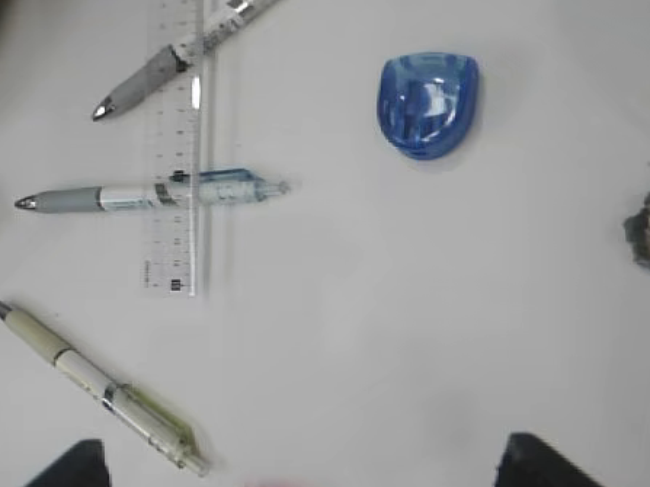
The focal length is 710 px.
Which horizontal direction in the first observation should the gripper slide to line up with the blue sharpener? Right
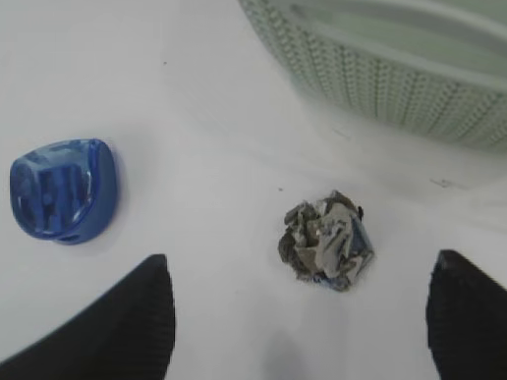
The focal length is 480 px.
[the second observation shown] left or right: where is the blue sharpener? Left
